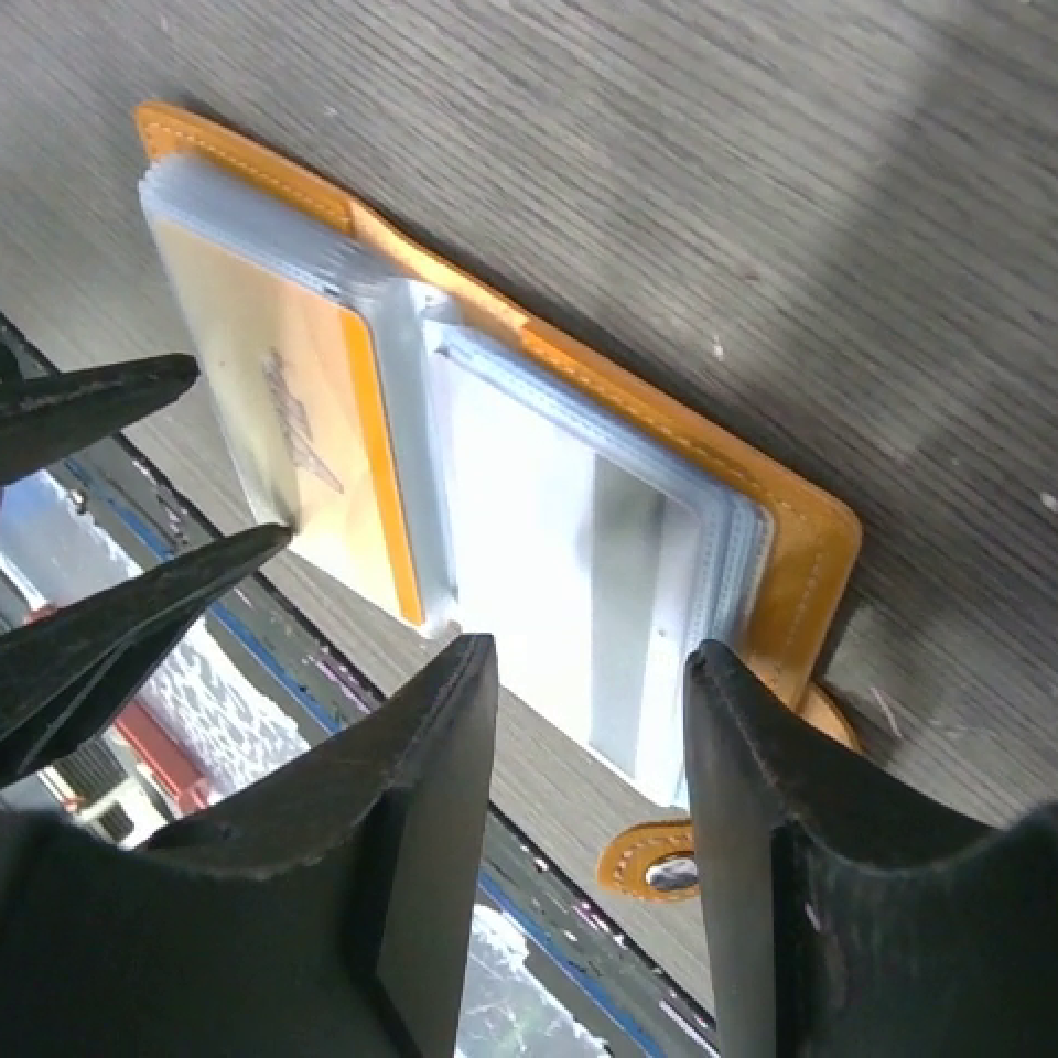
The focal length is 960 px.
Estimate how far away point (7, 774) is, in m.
0.203
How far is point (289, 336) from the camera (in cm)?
16.7
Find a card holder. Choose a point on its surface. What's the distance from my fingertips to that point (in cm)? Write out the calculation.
Where the fingertips would meet: at (584, 656), depth ≈ 14.9 cm
Card holder: at (307, 314), depth ≈ 16.0 cm
Ahead = object depth - fingertip depth = 16.0 - 14.9 = 1.1 cm
Right of the fingertips ≈ -4.7 cm
Down from the fingertips ≈ -5.6 cm
Distance = √(ahead² + right² + down²) = √(1.1² + (-4.7)² + (-5.6)²) = 7.4 cm
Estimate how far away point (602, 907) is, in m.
0.290
